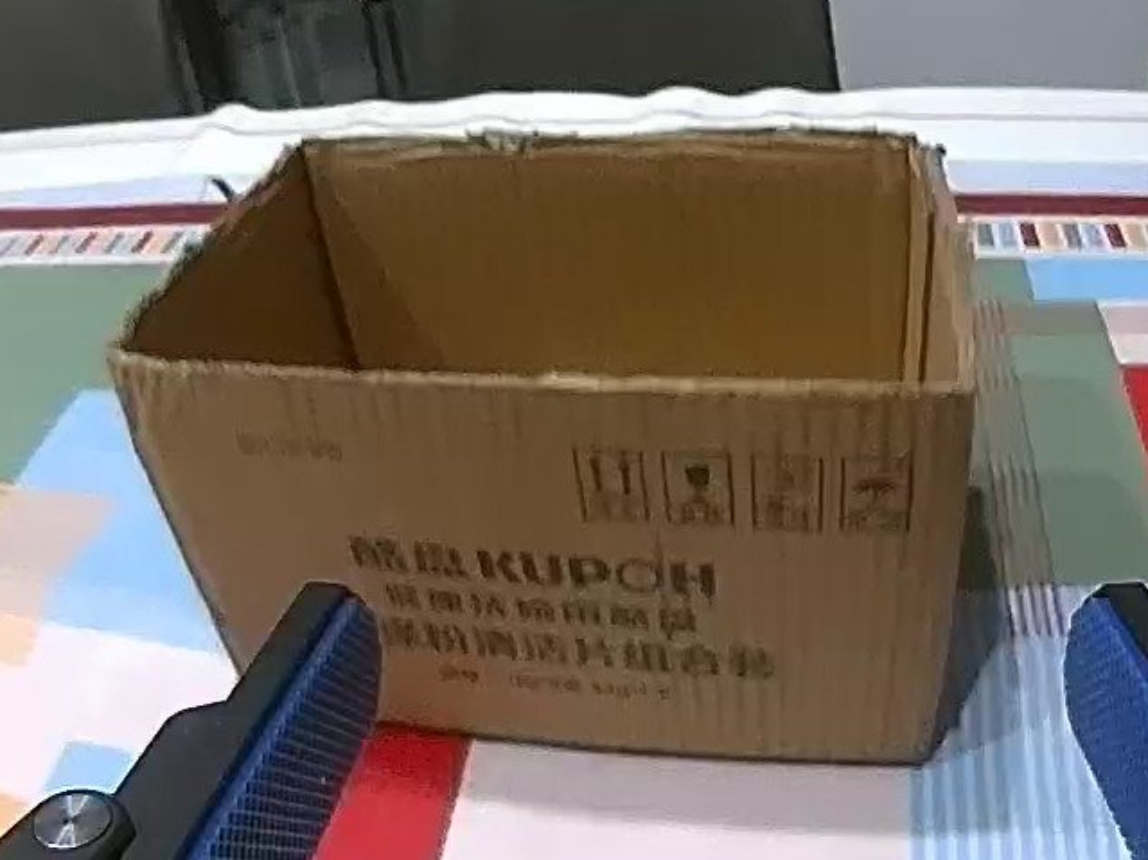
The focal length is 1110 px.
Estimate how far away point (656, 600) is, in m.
0.285
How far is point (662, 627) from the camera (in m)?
0.291
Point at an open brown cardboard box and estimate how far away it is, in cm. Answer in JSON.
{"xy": [579, 491], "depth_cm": 26.6}
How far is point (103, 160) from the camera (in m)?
0.751
